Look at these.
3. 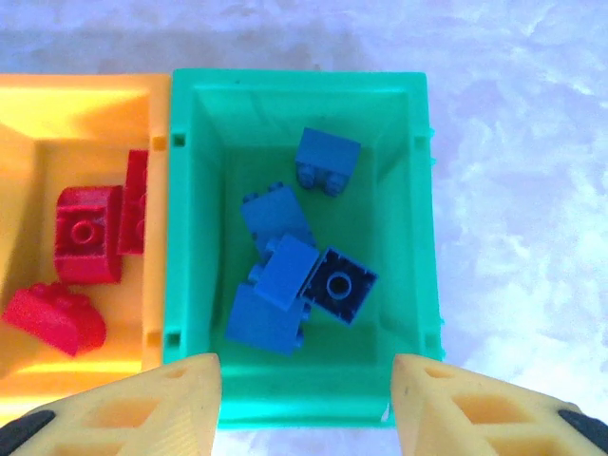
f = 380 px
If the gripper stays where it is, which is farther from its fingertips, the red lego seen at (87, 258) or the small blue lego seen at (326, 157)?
red lego
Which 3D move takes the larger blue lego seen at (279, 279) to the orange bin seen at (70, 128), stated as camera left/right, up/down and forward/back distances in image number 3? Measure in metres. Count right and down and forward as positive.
[-0.126, -0.083, 0.041]
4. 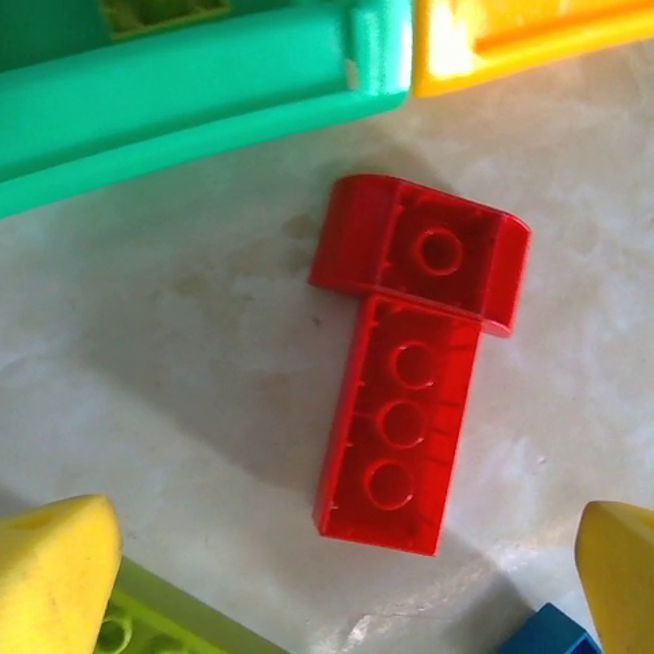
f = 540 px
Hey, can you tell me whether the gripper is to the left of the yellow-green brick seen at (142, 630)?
No.
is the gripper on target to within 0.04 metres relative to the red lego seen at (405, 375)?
Yes.
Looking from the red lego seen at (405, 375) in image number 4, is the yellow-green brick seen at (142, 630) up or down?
down
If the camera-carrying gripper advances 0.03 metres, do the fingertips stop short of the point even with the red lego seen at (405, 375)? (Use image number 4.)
Yes.
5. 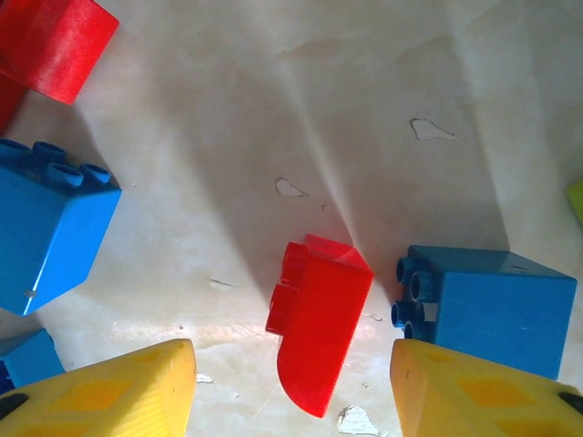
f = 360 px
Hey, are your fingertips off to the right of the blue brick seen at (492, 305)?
No.
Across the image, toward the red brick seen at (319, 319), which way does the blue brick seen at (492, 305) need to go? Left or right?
left
